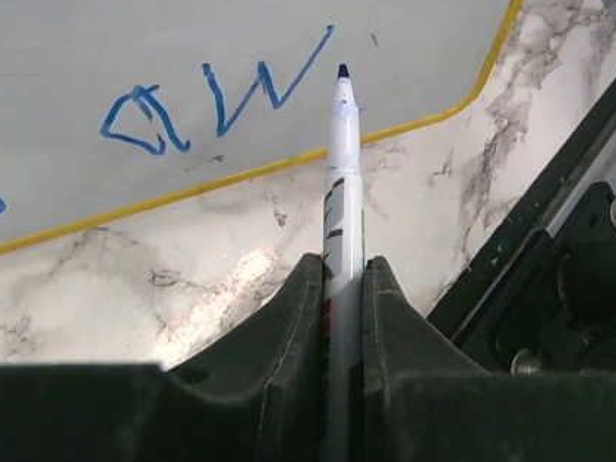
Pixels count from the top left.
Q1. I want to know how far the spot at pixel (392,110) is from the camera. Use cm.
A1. 26 centimetres

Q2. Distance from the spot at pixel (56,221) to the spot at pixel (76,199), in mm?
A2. 16 millimetres

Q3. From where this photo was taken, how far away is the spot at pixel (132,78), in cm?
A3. 18 centimetres

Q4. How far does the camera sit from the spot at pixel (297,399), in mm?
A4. 87 millimetres

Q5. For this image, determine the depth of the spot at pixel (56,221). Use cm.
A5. 23 centimetres

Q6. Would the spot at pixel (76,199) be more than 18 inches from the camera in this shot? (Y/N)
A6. N

